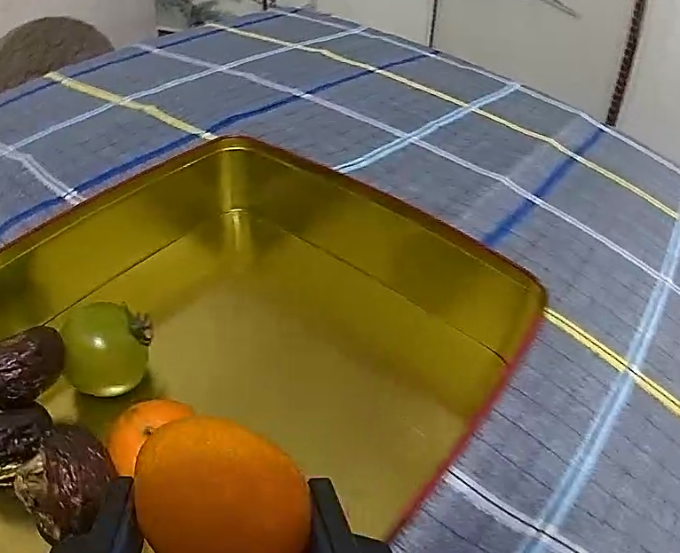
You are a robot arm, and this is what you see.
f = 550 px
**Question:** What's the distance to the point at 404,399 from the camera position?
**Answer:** Approximately 8.5 in.

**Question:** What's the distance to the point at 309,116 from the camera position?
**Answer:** Approximately 16.1 in.

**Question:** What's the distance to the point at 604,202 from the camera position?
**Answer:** Approximately 14.7 in.

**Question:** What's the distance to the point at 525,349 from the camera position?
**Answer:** Approximately 7.0 in.

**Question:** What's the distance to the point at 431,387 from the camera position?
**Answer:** Approximately 8.7 in.

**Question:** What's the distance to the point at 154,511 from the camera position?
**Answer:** Approximately 3.6 in.

